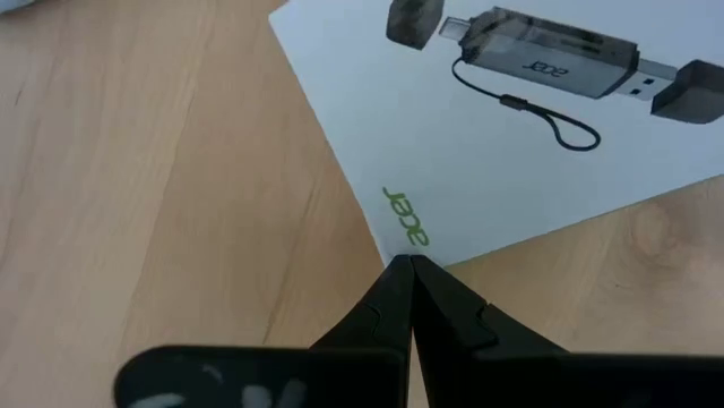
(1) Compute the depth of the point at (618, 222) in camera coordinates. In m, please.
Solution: 0.108 metres
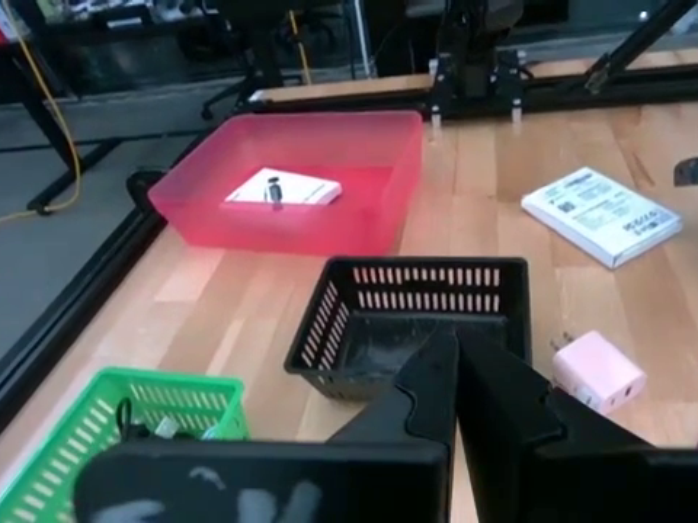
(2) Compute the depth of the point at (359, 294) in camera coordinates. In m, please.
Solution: 0.386 metres
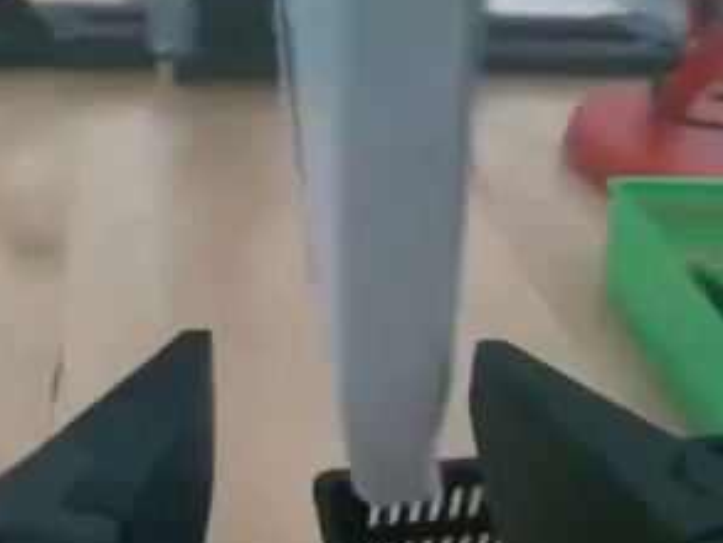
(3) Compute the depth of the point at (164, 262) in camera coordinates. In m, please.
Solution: 0.396 metres
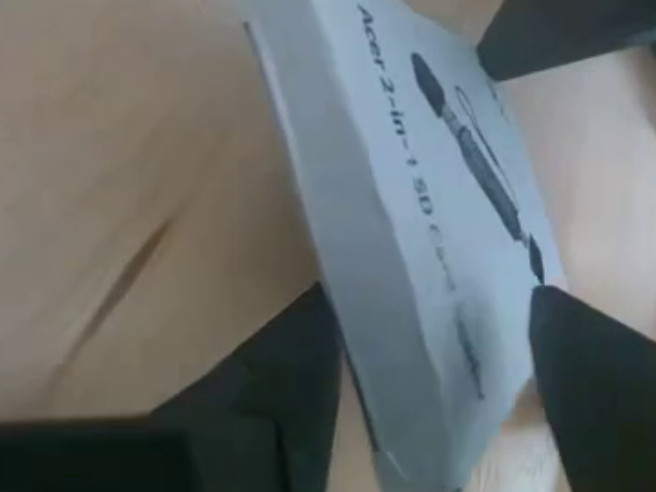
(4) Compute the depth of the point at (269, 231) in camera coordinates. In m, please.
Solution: 0.121 metres
